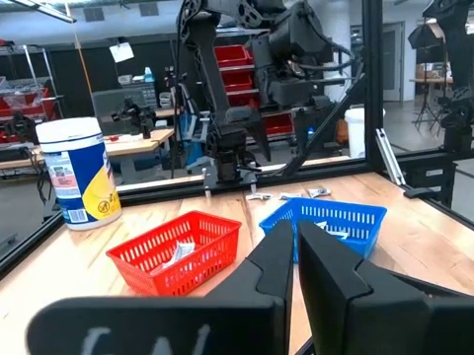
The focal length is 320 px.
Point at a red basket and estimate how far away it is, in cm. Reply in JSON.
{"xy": [138, 255], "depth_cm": 43.8}
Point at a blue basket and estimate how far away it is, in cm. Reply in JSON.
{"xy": [354, 218], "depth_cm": 47.8}
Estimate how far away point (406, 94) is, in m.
4.105
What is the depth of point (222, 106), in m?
0.705
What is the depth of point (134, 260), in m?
0.433
